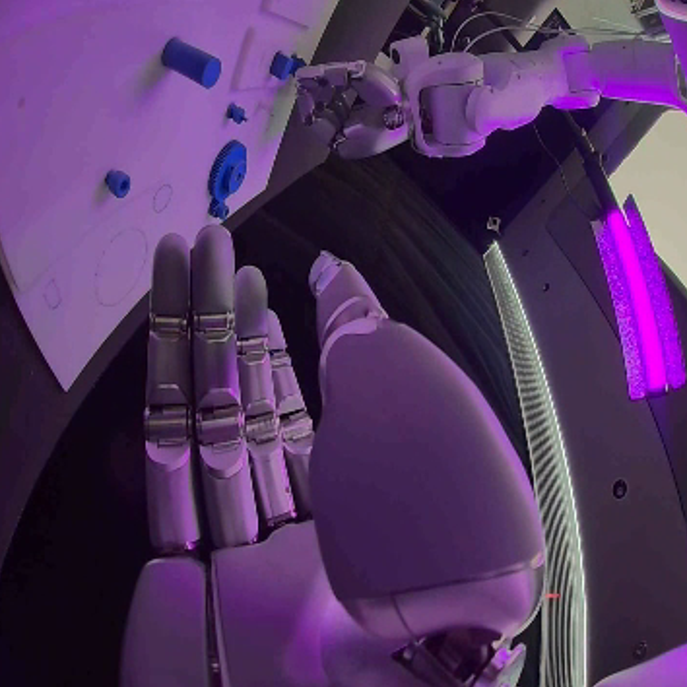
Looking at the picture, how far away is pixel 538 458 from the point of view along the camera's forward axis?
60.28 inches

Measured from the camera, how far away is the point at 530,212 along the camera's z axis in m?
2.58

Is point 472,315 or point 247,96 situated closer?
point 247,96

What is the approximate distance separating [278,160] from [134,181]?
0.33m

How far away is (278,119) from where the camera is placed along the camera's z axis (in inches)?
12.81

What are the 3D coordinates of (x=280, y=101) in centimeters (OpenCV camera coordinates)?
(-8.5, -26.6, 29.7)

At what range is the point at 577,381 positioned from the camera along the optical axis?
4.870 feet

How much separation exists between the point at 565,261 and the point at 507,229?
42.74 inches

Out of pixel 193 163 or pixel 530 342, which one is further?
pixel 530 342

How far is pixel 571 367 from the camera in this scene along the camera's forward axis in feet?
5.16

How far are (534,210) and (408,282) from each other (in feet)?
8.12

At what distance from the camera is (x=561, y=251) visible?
2.01 metres

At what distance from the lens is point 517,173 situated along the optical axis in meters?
2.50

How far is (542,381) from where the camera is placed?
1.77 meters

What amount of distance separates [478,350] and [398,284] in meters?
0.78

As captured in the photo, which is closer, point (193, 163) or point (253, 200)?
point (193, 163)

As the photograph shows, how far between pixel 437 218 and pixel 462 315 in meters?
1.18

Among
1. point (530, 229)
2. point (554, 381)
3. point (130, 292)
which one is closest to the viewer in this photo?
point (130, 292)

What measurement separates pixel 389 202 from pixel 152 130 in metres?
1.89

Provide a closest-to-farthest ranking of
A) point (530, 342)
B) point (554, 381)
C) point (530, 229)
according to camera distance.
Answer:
1. point (554, 381)
2. point (530, 342)
3. point (530, 229)

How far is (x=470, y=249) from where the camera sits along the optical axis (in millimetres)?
2907

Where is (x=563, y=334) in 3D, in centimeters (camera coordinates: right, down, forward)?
(184.5, -8.8, 173.3)

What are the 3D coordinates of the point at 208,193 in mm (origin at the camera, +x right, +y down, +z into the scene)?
(-157, -143, 266)
